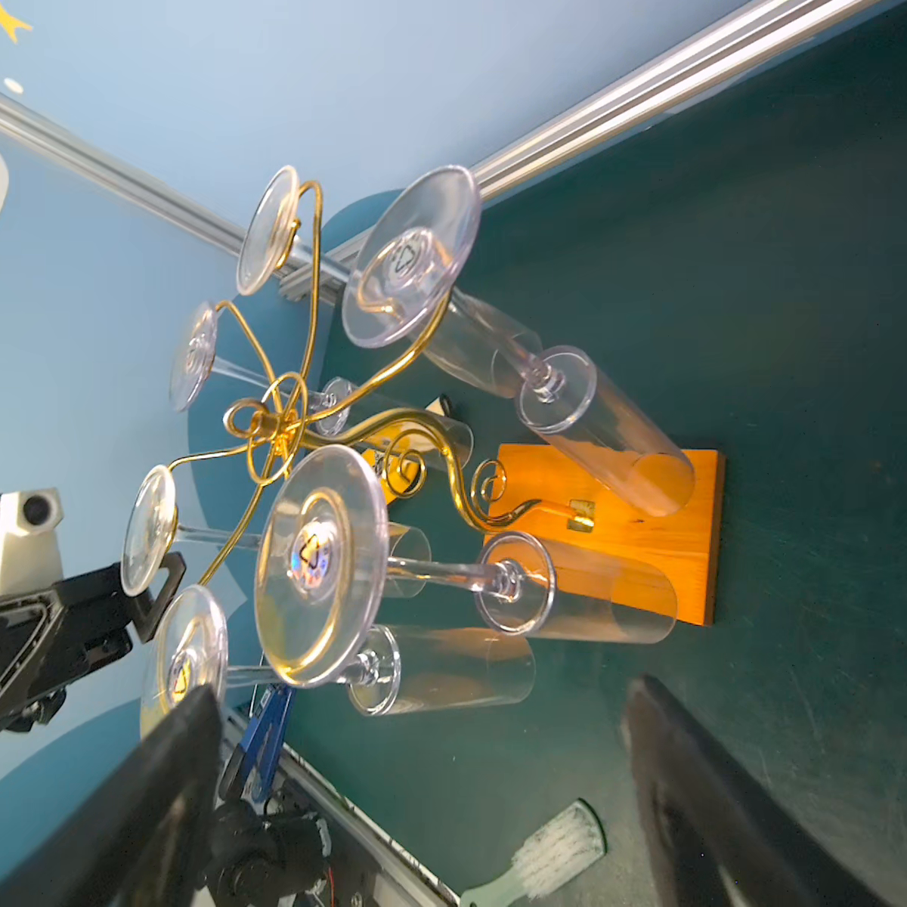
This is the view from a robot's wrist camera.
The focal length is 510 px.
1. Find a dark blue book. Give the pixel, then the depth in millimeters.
I don't see the dark blue book anywhere in the frame.
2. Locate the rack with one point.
<278, 425>
